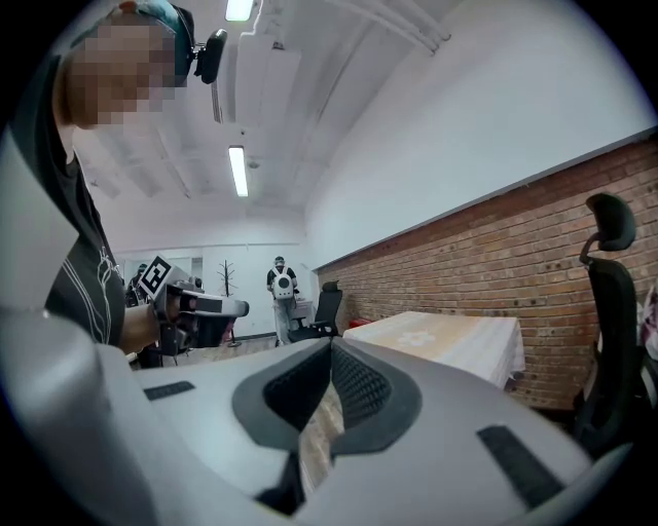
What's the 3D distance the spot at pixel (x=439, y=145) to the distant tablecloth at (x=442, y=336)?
1.32 metres.
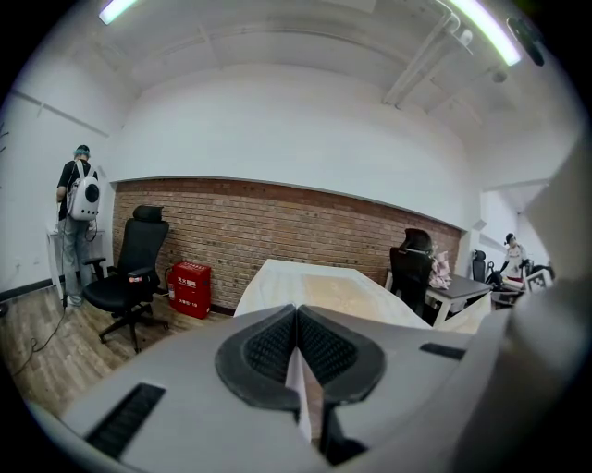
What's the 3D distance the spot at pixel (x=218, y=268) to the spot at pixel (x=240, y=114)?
1.73 metres.
